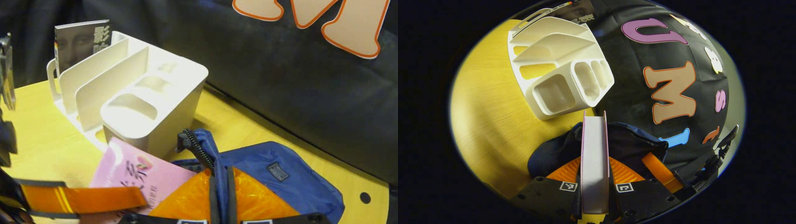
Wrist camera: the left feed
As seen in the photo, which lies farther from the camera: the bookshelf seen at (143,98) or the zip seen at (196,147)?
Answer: bookshelf
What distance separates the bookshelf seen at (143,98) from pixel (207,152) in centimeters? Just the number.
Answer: 21.2
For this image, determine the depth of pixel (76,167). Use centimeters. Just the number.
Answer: 31.3
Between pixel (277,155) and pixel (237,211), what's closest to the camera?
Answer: pixel (237,211)
